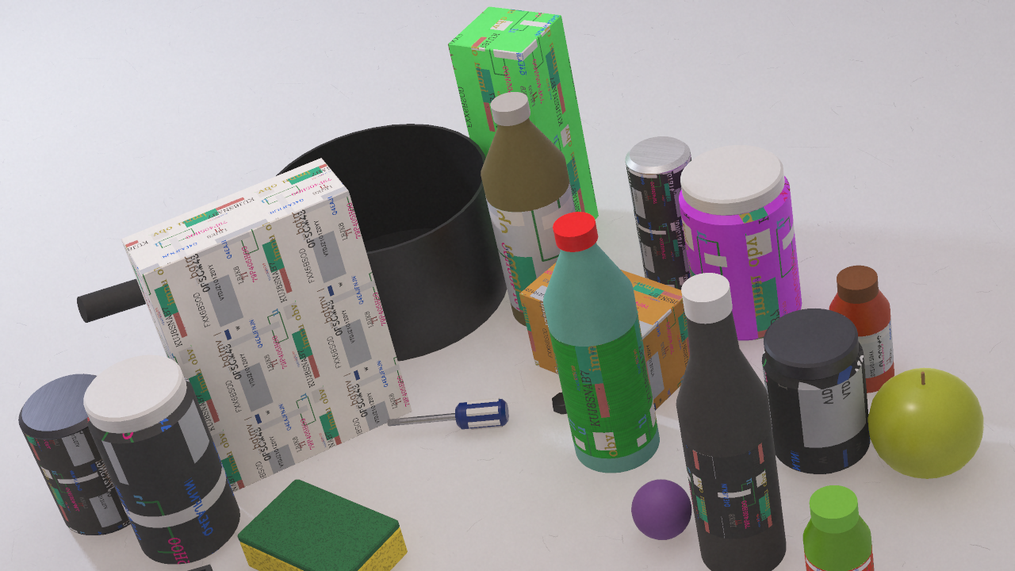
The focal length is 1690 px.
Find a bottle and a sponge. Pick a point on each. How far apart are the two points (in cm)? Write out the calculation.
Bottle: pixel (523, 195), depth ≈ 134.9 cm
Sponge: pixel (320, 534), depth ≈ 123.1 cm
Offset across the image ≈ 29.3 cm
Depth offset = 134.9 - 123.1 = 11.8 cm
Straight-line distance = √(offset across the image² + depth offset²) = √(29.3² + 11.8²) = 31.6 cm
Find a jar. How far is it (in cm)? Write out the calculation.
Position in the image: (816, 391)
Opposite edges: (809, 308), (822, 473)
Span in pixels = √((822 - 809)² + (473 - 308)²) = 166 px
Physical span ≈ 12.0 cm
Distance = focal length · physical span / span in pixels = 1690 · 12.0 / 166 = 122.2 cm
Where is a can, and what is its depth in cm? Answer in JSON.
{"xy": [660, 207], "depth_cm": 137.1}
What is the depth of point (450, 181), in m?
1.53
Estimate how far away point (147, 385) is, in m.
1.22
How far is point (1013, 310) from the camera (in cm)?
133.8
